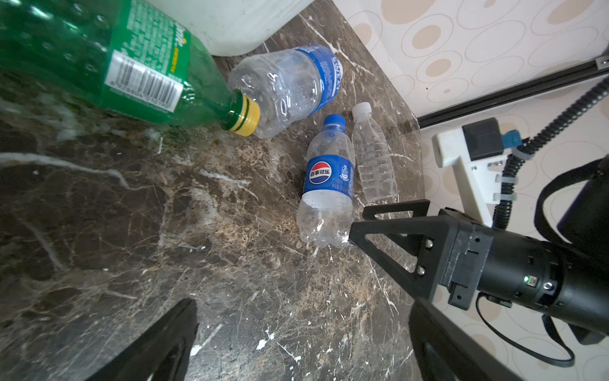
To approach the green bottle seen at (111, 49) from the side away from the white cap seen at (362, 107), do I come in from the left or right, in the camera view? Format: JSON
Answer:
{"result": "left"}
Turn this picture upside down. Is the green bottle seen at (111, 49) then on the right or left of the blue-capped Pepsi bottle seen at (324, 216)? Format: JSON
Answer:
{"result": "right"}
To make the blue-capped Pepsi bottle seen at (324, 216) as far from the camera as the white cap seen at (362, 107), which way would the blue-capped Pepsi bottle seen at (324, 216) need to move, away from the camera or toward the camera? Format: JSON
Answer:
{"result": "away from the camera"}
If you crop this photo from the top edge downward, is the green bottle seen at (111, 49) the last of the two to be cut away, compared with the blue-capped Pepsi bottle seen at (324, 216)? Format: JSON
Answer:
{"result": "no"}
